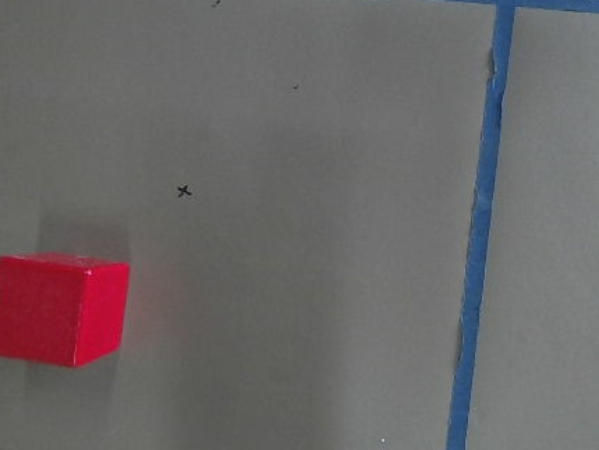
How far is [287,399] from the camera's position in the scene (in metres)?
0.360

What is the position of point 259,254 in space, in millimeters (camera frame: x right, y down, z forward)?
(-22, 16, 363)

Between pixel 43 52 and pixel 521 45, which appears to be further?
pixel 43 52

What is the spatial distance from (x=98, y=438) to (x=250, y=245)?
0.459 ft

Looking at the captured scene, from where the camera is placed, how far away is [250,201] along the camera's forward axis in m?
0.363

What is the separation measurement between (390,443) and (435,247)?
111mm

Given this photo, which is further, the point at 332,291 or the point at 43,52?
the point at 43,52

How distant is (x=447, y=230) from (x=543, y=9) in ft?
0.429

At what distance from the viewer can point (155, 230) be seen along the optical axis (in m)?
0.371

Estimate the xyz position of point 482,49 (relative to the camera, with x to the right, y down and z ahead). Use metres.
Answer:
(0.100, -0.096, 0.345)

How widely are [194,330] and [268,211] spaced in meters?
0.079

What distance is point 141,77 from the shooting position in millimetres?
372

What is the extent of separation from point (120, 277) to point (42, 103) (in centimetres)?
11.2

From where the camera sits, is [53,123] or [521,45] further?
[53,123]

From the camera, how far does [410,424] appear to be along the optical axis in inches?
13.81

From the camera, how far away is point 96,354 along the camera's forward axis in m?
0.344

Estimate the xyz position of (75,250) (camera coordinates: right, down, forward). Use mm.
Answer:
(-127, 14, 378)

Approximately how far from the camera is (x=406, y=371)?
0.351 metres

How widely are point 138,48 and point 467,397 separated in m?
0.268

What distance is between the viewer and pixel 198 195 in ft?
1.206

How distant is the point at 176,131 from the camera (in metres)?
0.369
